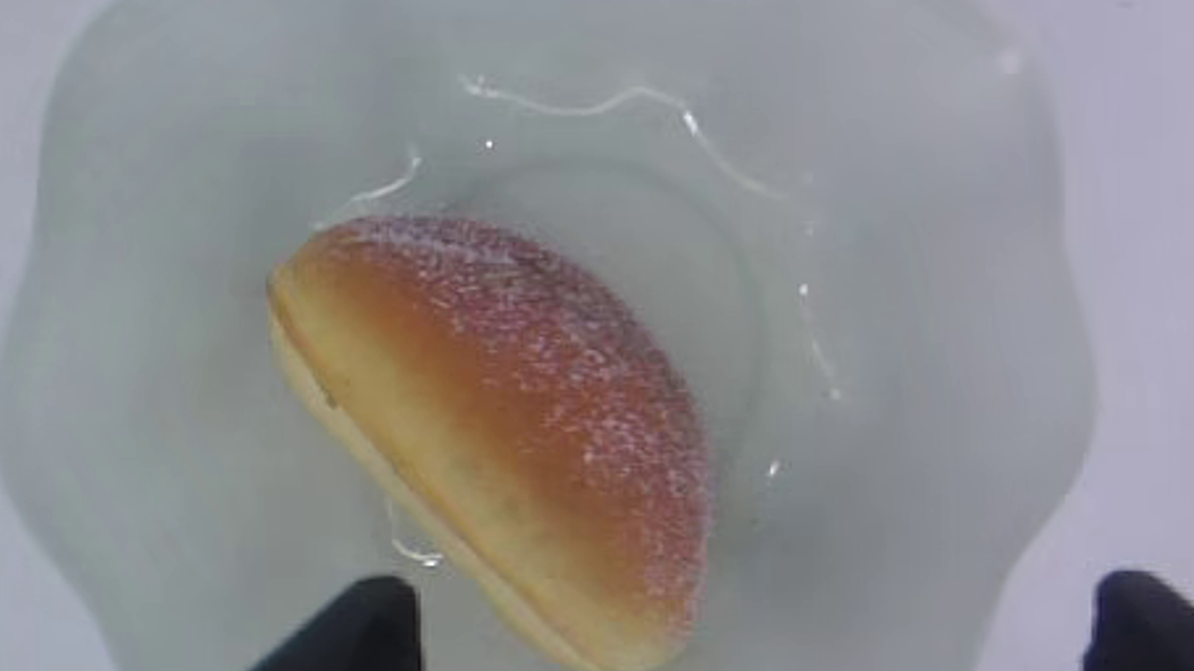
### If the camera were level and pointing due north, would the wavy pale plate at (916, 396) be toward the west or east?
east

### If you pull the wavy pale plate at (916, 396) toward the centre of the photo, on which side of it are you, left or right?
left

